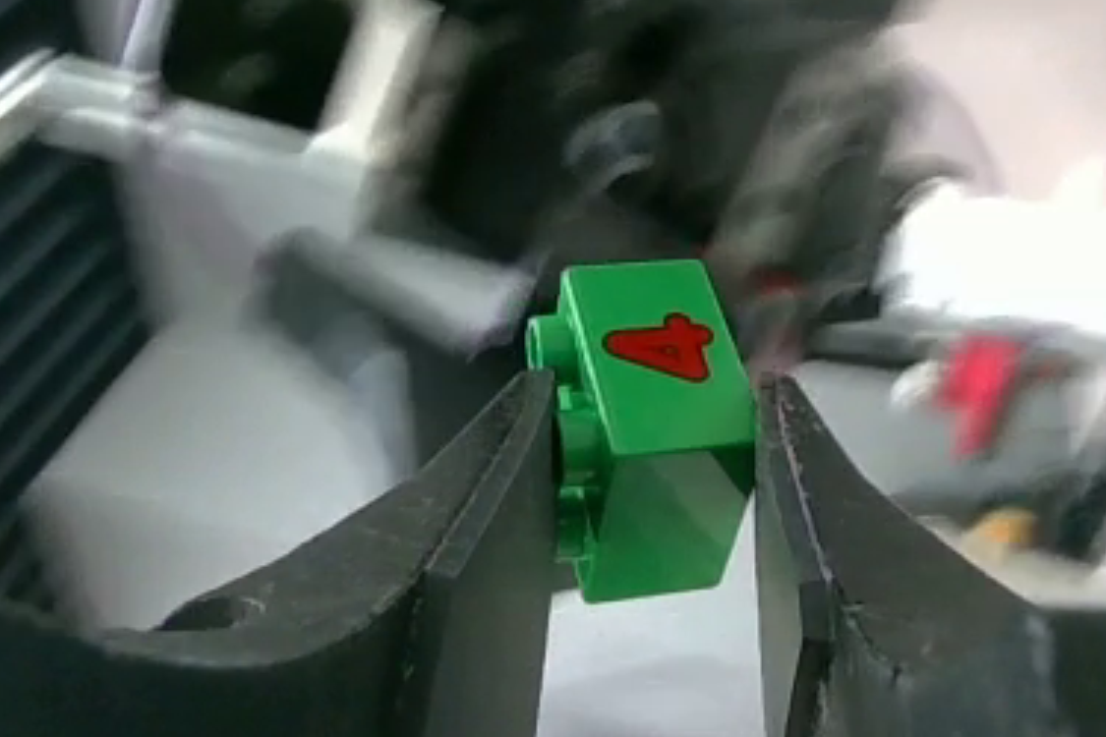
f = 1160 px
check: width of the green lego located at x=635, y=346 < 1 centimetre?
No
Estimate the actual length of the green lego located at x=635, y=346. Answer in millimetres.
Around 42 millimetres
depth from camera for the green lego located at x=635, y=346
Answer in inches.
Around 5.5 inches
